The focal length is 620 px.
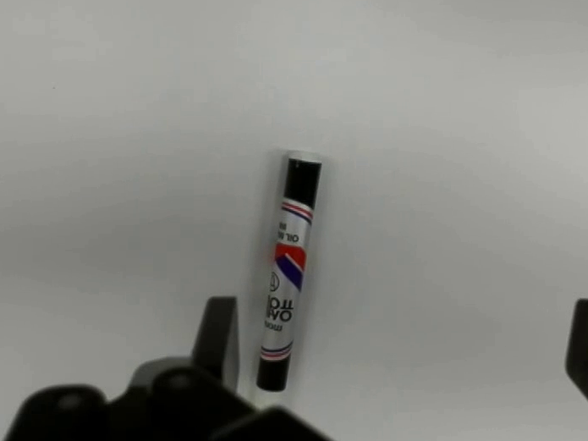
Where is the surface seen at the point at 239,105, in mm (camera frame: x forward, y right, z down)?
(294, -26, -54)

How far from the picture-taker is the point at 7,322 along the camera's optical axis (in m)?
0.291

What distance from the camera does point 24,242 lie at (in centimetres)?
28.6

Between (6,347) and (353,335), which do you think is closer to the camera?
(6,347)

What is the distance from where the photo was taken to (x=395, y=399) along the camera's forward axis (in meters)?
0.335

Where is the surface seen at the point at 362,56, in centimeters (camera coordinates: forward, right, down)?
(30.1, 3.3, -7.9)

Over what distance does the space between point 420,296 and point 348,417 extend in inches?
3.00

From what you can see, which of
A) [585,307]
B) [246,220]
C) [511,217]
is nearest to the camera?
[585,307]

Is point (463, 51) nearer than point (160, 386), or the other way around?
point (160, 386)

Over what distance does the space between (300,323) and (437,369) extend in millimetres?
82

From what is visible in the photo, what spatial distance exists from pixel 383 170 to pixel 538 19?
0.353 feet

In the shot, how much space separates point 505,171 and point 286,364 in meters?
0.151

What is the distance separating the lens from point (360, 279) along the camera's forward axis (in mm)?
320

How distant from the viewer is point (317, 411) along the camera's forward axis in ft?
1.074

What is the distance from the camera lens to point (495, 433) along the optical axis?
0.350 meters

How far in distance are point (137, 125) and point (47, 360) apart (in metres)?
0.121

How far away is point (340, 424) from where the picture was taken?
0.331 metres

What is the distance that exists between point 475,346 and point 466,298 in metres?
0.029

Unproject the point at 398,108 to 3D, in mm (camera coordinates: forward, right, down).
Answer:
(309, 51, -55)

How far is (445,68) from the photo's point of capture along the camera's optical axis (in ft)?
1.017

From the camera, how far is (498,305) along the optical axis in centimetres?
33.7

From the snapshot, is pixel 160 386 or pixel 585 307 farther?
pixel 585 307

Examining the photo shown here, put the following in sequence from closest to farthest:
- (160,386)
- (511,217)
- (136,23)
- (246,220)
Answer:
(160,386) → (136,23) → (246,220) → (511,217)
